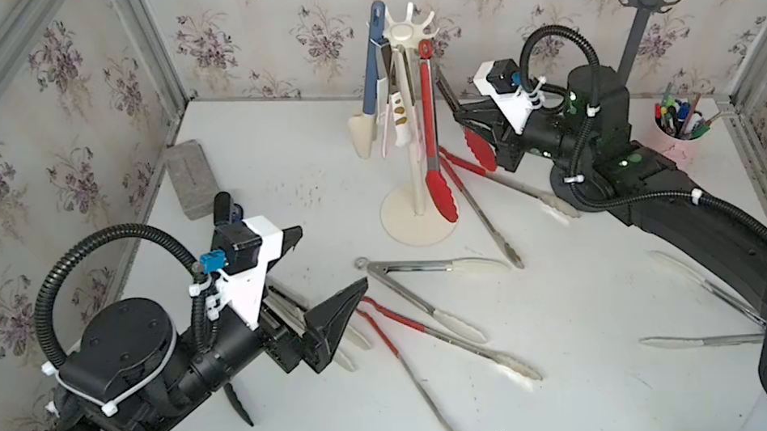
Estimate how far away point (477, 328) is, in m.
0.894
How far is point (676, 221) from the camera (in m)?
0.576
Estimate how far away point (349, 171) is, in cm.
110.9
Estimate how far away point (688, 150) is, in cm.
102.5
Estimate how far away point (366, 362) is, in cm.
87.7
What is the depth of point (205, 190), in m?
1.042
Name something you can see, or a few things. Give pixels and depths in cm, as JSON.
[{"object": "blue handled cream tongs", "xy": [359, 130], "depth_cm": 86.7}, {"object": "black tipped steel tongs", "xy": [231, 392], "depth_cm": 82.6}, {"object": "grey stone block", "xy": [196, 186], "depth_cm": 105.1}]
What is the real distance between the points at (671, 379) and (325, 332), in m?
0.600
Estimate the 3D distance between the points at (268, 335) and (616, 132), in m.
0.415
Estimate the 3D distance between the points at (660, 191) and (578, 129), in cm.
11.5
